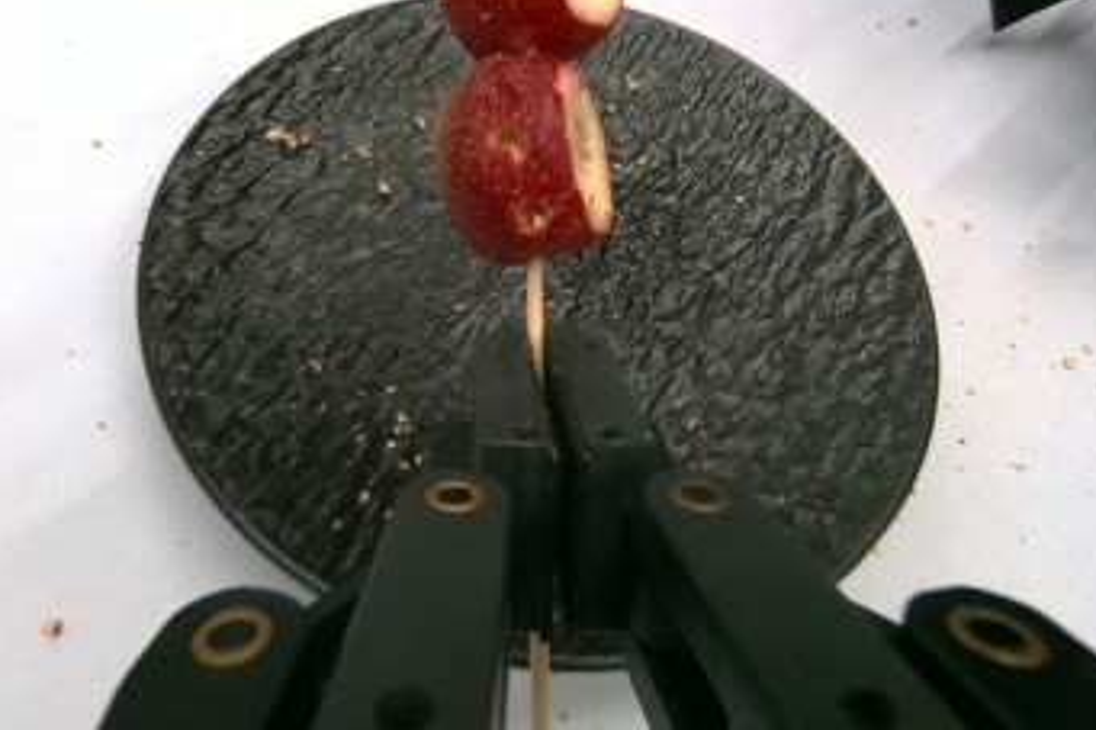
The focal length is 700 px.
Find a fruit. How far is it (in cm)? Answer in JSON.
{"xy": [525, 4], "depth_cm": 9.2}
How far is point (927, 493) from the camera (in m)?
0.184
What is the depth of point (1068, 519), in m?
0.184
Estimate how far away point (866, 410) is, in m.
0.174
